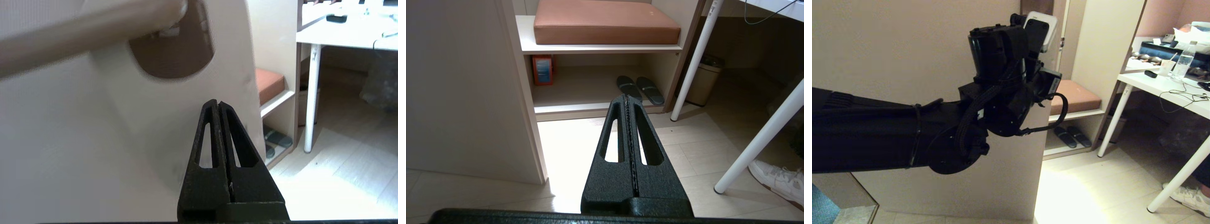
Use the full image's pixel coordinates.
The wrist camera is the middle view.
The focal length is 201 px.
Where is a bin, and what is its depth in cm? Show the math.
Location: (701, 84)
Edge pixels: (695, 105), (715, 57)
Span in pixels = √((715 - 695)² + (105 - 57)²) = 52 px
True span ≈ 32.6 cm
Depth = focal length × true span / span in pixels = 201 × 32.6 / 52 = 126.0 cm
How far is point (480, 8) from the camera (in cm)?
41.6
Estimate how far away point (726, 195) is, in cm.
88.0
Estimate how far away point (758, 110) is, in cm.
133.7
